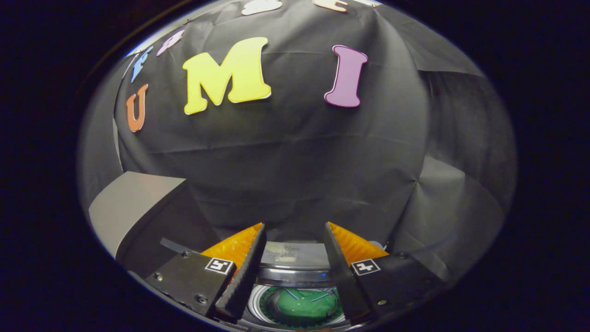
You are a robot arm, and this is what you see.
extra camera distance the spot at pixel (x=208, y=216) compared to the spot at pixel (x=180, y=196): 54.8 cm
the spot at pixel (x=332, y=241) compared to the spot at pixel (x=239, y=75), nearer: the spot at pixel (x=332, y=241)
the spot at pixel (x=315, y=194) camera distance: 66.9 cm
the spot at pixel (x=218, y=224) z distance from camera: 78.1 cm
